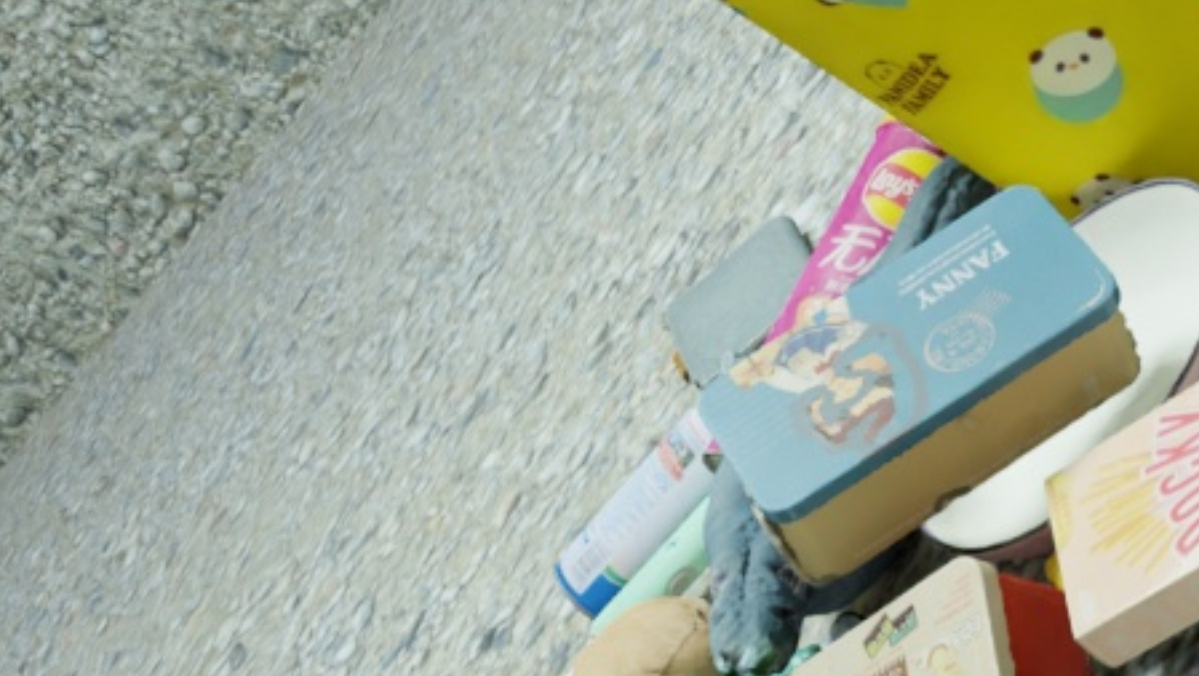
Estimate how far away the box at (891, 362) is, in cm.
99.2
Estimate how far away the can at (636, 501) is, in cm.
134.8
